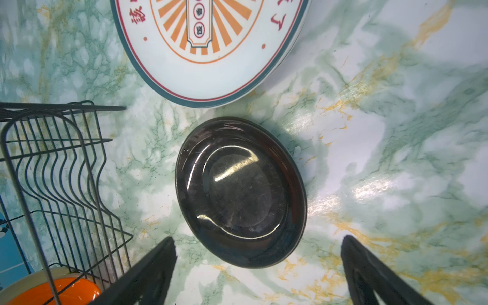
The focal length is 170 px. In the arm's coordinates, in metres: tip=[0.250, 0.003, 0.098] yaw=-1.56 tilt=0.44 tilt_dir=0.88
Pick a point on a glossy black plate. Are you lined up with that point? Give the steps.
Glossy black plate: pixel (241, 189)
Spot straight below the gripper: (282, 189)
Error right in the image: about -0.046 m
Error up in the image: about -0.011 m
Image right, in the arm's axes = (cos(yaw), sin(yaw)) = (cos(-1.56), sin(-1.56)) = (0.011, -1.000)
Image up, in the arm's axes = (-sin(yaw), cos(yaw)) = (1.000, 0.011)
Move = error right * image right + error up * image up = -0.046 * (0.011, -1.000) + (-0.011) * (1.000, 0.011) = (-0.012, 0.046) m
Target = tip + move = (0.250, 0.003) + (-0.012, 0.046) = (0.238, 0.049) m
Distance to move = sqrt((-0.012)^2 + 0.046^2) = 0.048 m
Lined up (within 0.02 m)? 0.048 >= 0.02, so no
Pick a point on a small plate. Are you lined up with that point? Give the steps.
Small plate: pixel (204, 49)
Spot straight below the gripper: (282, 189)
Error right in the image: about -0.067 m
Error up in the image: about 0.119 m
Image right, in the arm's axes = (cos(yaw), sin(yaw)) = (cos(-1.56), sin(-1.56)) = (0.011, -1.000)
Image up, in the arm's axes = (-sin(yaw), cos(yaw)) = (1.000, 0.011)
Move = error right * image right + error up * image up = -0.067 * (0.011, -1.000) + 0.119 * (1.000, 0.011) = (0.118, 0.068) m
Target = tip + move = (0.250, 0.003) + (0.118, 0.068) = (0.368, 0.071) m
Distance to move = sqrt(0.118^2 + 0.068^2) = 0.136 m
Lined up (within 0.02 m)? 0.136 >= 0.02, so no
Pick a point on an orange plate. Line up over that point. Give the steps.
Orange plate: pixel (84, 290)
Spot straight below the gripper: (282, 189)
Error right in the image: about -0.364 m
Error up in the image: about -0.232 m
Image right, in the arm's axes = (cos(yaw), sin(yaw)) = (cos(-1.56), sin(-1.56)) = (0.011, -1.000)
Image up, in the arm's axes = (-sin(yaw), cos(yaw)) = (1.000, 0.011)
Move = error right * image right + error up * image up = -0.364 * (0.011, -1.000) + (-0.232) * (1.000, 0.011) = (-0.236, 0.361) m
Target = tip + move = (0.250, 0.003) + (-0.236, 0.361) = (0.014, 0.364) m
Distance to move = sqrt((-0.236)^2 + 0.361^2) = 0.431 m
Lined up to begin with (within 0.02 m)? 0.431 >= 0.02, so no
